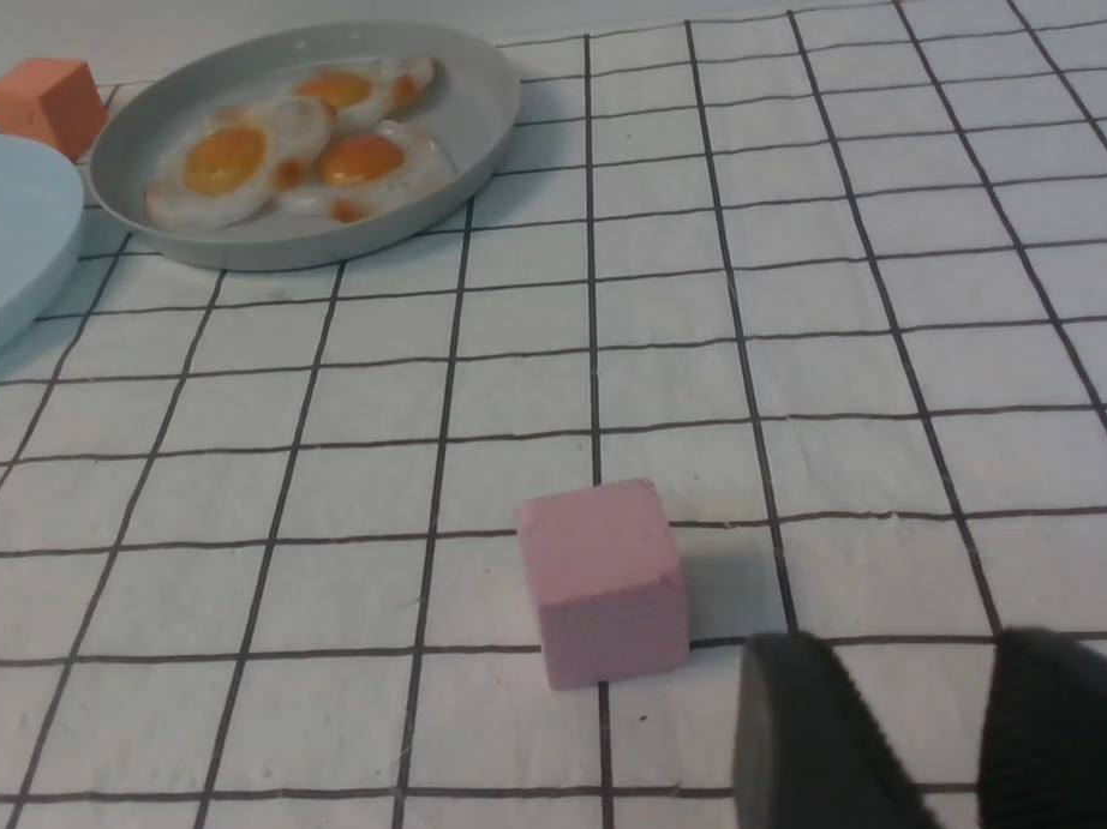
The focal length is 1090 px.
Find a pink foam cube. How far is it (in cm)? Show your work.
Pixel: (602, 582)
Opposite edges: (586, 487), (627, 678)
Apparent span = √((627 - 586)² + (678 - 487)²) = 195 px
Real span ≈ 4.8 cm
Distance from the camera = focal length · real span / apparent span = 1090 · 4.8 / 195 = 26.8 cm
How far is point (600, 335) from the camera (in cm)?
36.8
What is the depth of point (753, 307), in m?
0.366
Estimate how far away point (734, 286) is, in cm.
37.5
